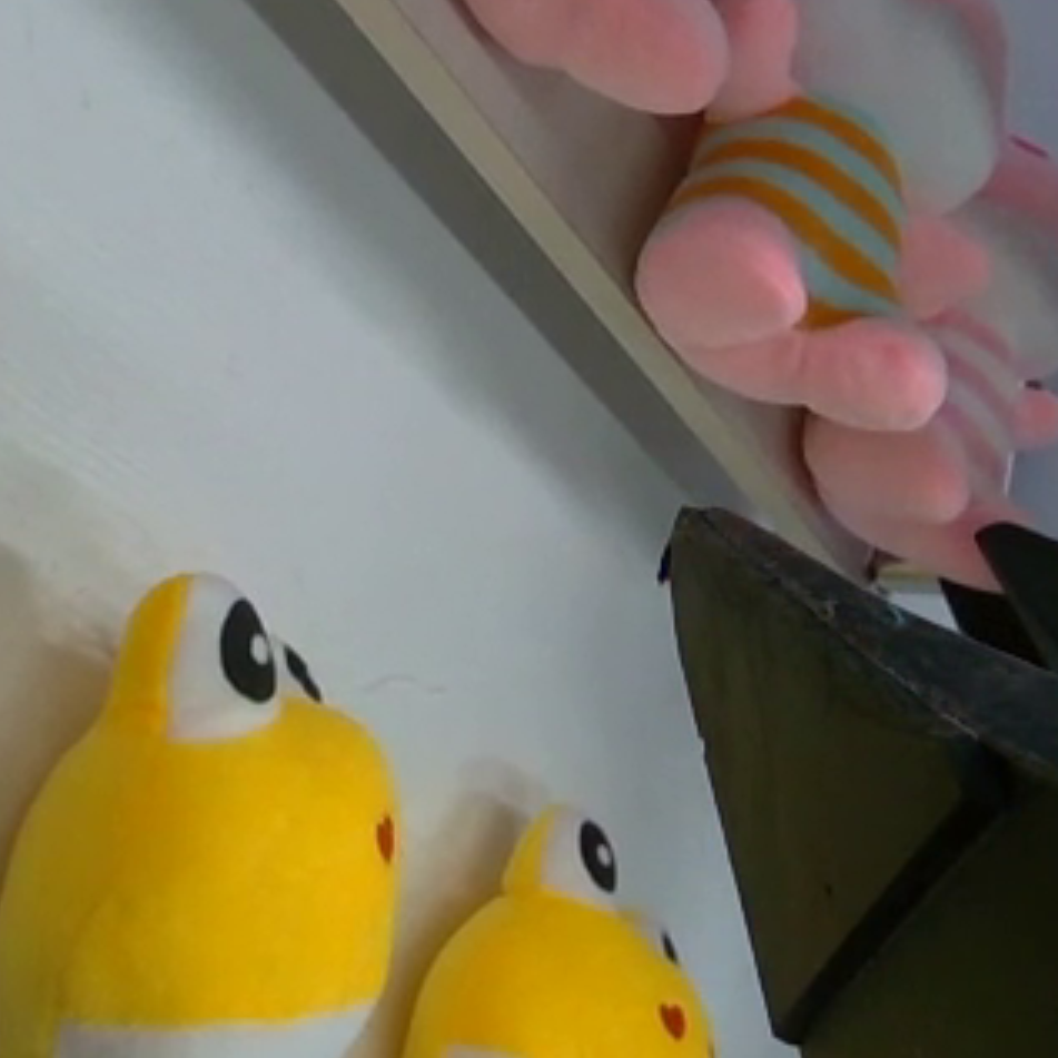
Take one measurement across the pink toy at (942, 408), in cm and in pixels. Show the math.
True size ≈ 15.8 cm
Endpoints: (884, 547), (1050, 157)
Size in the image = √((1050 - 884)² + (547 - 157)²) = 424 px
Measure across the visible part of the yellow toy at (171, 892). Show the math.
True size ≈ 8.3 cm
Endpoints: (11, 864), (389, 931)
Size in the image = √((389 - 11)² + (931 - 864)²) = 384 px
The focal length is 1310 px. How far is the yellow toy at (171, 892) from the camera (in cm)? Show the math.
Depth = focal length · true size / size in the image = 1310 · 8.3 / 384 = 28.3 cm
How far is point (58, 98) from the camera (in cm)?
33.1
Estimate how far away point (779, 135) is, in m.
0.385
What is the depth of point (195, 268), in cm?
36.2
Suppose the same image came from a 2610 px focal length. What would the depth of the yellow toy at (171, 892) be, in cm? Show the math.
Depth = focal length · true size / size in the image = 2610 · 8.3 / 384 = 56.4 cm
